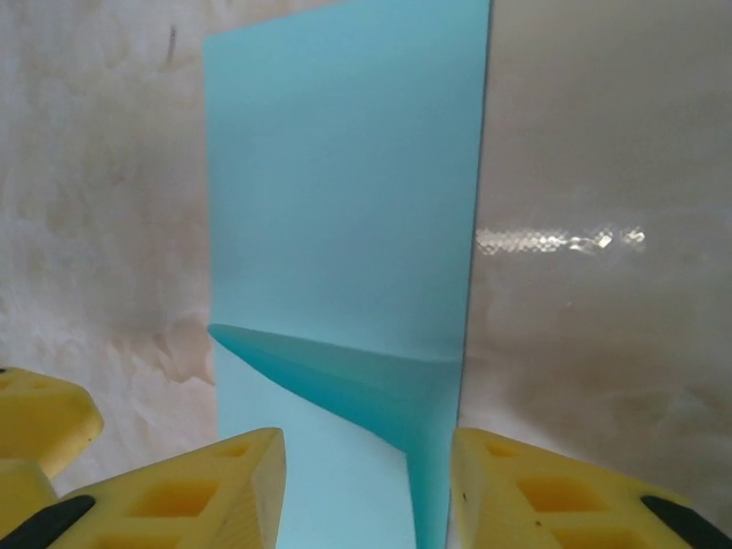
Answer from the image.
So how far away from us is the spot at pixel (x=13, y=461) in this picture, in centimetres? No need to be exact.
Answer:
10
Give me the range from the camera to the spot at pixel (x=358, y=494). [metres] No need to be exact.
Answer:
0.13
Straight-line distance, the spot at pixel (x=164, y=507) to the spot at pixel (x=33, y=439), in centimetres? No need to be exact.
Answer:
7
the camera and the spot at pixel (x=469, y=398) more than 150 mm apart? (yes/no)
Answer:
no
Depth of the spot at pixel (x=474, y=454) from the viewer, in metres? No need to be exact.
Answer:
0.08
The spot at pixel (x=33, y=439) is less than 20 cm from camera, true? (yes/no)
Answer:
yes
